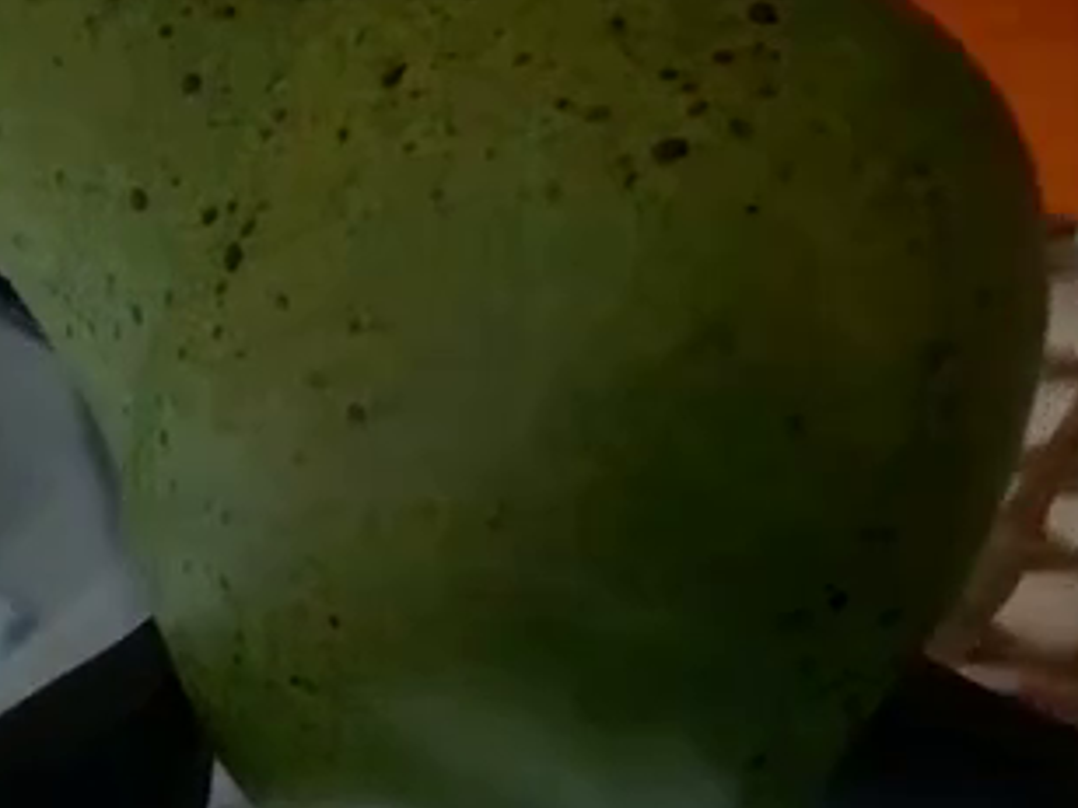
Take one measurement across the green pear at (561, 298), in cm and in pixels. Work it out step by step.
Physical size ≈ 6.6 cm
Endpoints: (124, 506), (994, 94)
Apparent size = √((994 - 124)² + (506 - 94)²) = 963 px
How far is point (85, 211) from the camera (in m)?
0.096
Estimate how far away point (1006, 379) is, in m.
0.074
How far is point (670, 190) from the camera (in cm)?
6.7
